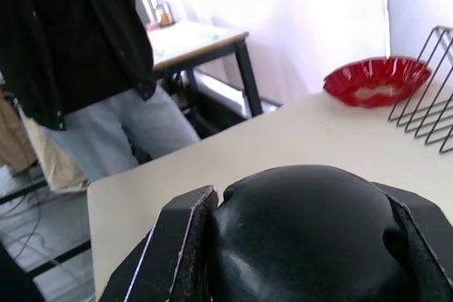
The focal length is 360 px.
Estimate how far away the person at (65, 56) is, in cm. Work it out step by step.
Real span: about 39.6 cm
Edges: (5, 80), (144, 26)
Span in pixels = sqrt((144 - 5)^2 + (80 - 26)^2) = 149 px
Distance = focal length * real span / span in pixels = 360 * 39.6 / 149 = 95.7 cm
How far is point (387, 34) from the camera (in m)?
0.975
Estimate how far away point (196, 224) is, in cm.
7.6
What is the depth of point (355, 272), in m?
0.063
